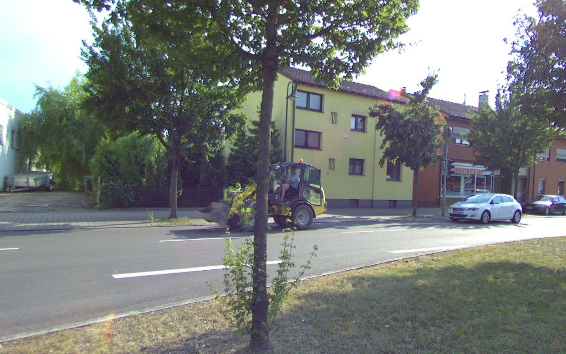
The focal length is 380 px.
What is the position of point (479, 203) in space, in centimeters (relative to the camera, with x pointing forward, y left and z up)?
(1853, -957, -122)

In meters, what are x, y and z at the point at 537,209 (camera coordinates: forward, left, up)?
(28.26, -18.88, -2.32)

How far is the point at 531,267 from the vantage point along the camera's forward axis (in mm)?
6912

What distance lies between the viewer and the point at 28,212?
14.2 metres

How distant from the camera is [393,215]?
19.6m

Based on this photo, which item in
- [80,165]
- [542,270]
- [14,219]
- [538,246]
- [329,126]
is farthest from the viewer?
[80,165]

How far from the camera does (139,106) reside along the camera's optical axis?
1353cm

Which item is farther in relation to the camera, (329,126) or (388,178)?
(388,178)

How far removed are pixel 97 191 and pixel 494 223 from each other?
696 inches

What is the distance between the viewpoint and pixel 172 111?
51.4 ft

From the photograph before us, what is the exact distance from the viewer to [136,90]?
13.2 m

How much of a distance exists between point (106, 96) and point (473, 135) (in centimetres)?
2361

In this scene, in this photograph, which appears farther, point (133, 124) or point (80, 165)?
point (80, 165)

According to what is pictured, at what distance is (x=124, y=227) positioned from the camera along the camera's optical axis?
38.7 ft

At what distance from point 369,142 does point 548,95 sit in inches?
665

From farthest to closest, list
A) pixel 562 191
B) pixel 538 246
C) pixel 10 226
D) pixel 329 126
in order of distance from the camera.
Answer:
1. pixel 562 191
2. pixel 329 126
3. pixel 10 226
4. pixel 538 246

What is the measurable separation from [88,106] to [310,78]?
39.7 ft

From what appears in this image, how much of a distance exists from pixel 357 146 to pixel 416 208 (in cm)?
543

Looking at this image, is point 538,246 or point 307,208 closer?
point 538,246

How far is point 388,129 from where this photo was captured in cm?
1933

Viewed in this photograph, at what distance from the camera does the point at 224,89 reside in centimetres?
347

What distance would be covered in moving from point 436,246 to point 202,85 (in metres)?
7.89

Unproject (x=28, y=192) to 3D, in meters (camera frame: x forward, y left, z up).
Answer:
(19.56, 13.24, -0.79)
